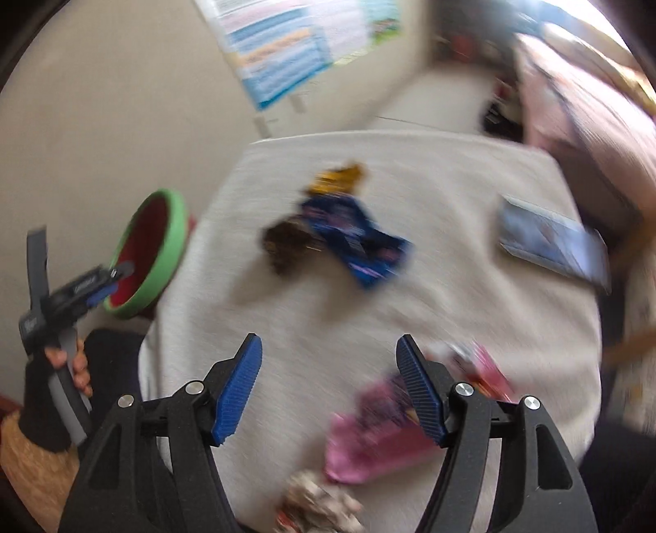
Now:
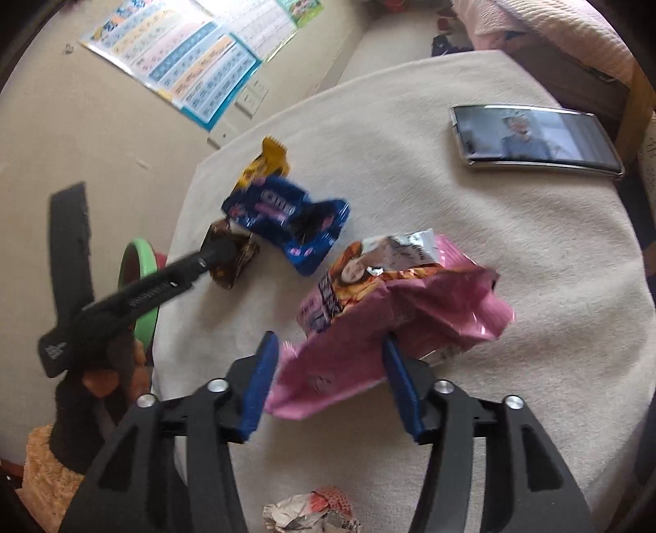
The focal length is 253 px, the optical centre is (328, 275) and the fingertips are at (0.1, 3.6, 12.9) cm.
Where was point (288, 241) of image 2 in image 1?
[350, 256]
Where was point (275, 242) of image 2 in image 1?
[337, 251]
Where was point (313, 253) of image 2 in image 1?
[372, 274]
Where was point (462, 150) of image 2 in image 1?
[499, 234]
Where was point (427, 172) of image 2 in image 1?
[468, 240]
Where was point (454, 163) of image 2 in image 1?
[490, 242]
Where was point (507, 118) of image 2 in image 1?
[542, 225]
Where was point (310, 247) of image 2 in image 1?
[371, 269]
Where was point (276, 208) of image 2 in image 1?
[347, 224]
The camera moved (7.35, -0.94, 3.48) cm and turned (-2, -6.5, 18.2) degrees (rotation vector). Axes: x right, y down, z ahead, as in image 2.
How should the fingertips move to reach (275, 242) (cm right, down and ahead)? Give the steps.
Same point in image 1: (337, 251)
Lens distortion: small
With the camera's turn undone = (337, 251) rotated by (2, 6.5, -18.2) degrees = (356, 236)
Parallax in x = 356 - 275 = 81 px
Pixels from centre = 356 - 328 = 28 px
Depth = (focal length * move right - pixels from centre * move ahead) / parallax = (253 * 7.35 - 28 * 3.48) / 81 = (1859.55 - 97.44) / 81 = 1762.11 / 81 = 21.8 cm
Right of the camera ~ -4.6 cm
Down from the camera ~ -3.0 cm
Offset = (right, down, depth) - fingertips = (-4.6, -3.0, 21.8) - (0.1, 3.6, 12.9) = (-4.7, -6.6, 8.9) cm
If I closed now, would that point be between the fingertips? no
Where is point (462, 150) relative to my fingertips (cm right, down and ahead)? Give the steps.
Same point in image 1: (499, 234)
Lens distortion: too large to triangulate
Depth ~ 15.4 cm
Right of the camera ~ 10.1 cm
Down from the camera ~ -9.5 cm
Offset = (right, down, depth) - fingertips = (10.1, -9.5, 15.4) - (0.1, 3.6, 12.9) = (10.0, -13.1, 2.5) cm
If I closed now, would that point be between the fingertips? no
